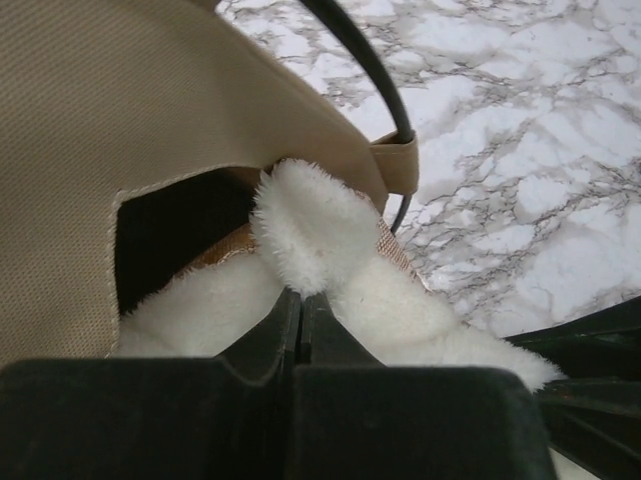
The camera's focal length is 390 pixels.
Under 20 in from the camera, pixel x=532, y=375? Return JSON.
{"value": true}
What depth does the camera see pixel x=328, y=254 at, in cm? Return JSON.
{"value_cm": 15}
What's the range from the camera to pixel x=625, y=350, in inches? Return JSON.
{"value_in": 6}
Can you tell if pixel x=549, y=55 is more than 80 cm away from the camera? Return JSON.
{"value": false}
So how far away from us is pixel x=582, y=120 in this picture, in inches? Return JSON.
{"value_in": 18}
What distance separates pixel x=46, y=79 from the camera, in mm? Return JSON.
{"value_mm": 75}
